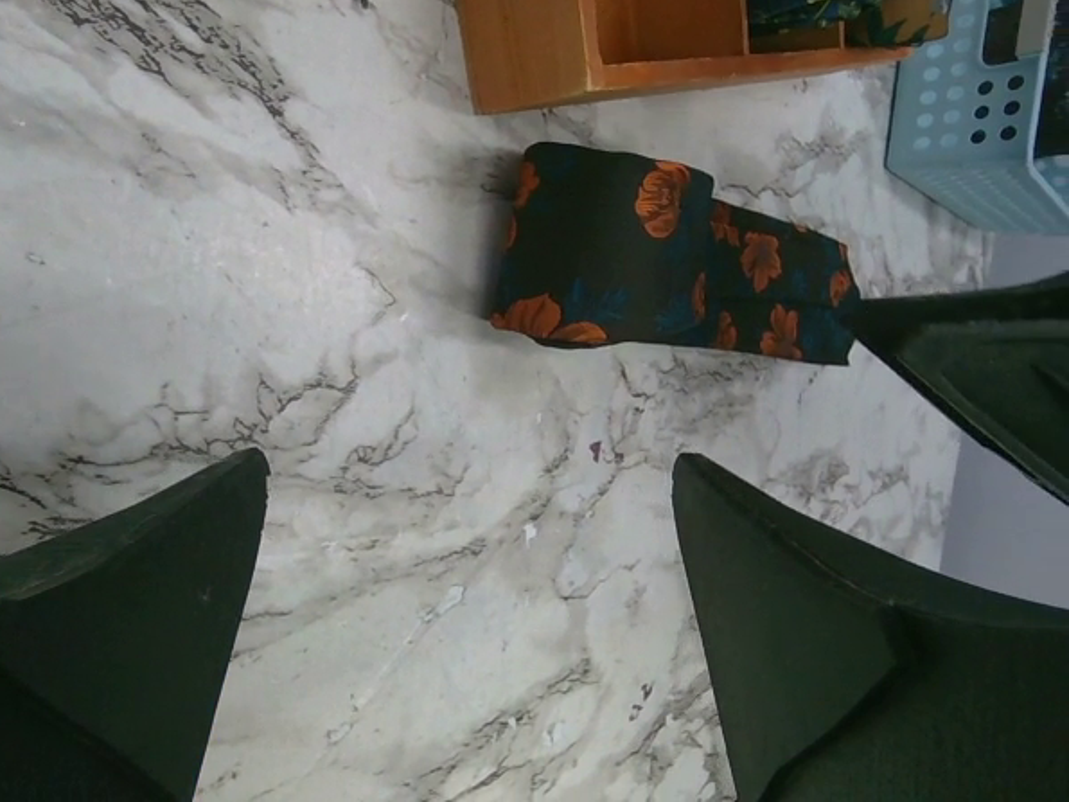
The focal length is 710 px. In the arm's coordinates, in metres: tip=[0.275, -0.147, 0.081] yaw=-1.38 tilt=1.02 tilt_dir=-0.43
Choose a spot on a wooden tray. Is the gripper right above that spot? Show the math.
Wooden tray: at (572, 20)
Going straight down, the gripper lands at: (307, 427)
Gap right in the image ≈ 0.055 m
Gap up in the image ≈ 0.111 m
Image right, in the arm's axes = (cos(yaw), sin(yaw)) = (cos(-1.38), sin(-1.38)) = (0.190, -0.982)
Image up, in the arm's axes = (-sin(yaw), cos(yaw)) = (0.982, 0.190)
Move = gap right × image right + gap up × image up = 0.055 × (0.190, -0.982) + 0.111 × (0.982, 0.190) = (0.119, -0.033) m
Goal = tip + move = (0.275, -0.147) + (0.119, -0.033) = (0.394, -0.180) m
Length of the move = √(0.119² + (-0.033)²) = 0.123 m
Lined up (within 0.02 m)? 0.123 ≥ 0.02, so no
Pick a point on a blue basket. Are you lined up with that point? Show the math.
Blue basket: at (963, 128)
Going straight down, the gripper lands at: (307, 427)
Gap right in the image ≈ 0.424 m
Gap up in the image ≈ 0.145 m
Image right, in the arm's axes = (cos(yaw), sin(yaw)) = (cos(-1.38), sin(-1.38)) = (0.190, -0.982)
Image up, in the arm's axes = (-sin(yaw), cos(yaw)) = (0.982, 0.190)
Move = gap right × image right + gap up × image up = 0.424 × (0.190, -0.982) + 0.145 × (0.982, 0.190) = (0.223, -0.389) m
Goal = tip + move = (0.275, -0.147) + (0.223, -0.389) = (0.498, -0.536) m
Length of the move = √(0.223² + (-0.389)²) = 0.448 m
Lined up (within 0.02 m)? 0.448 ≥ 0.02, so no
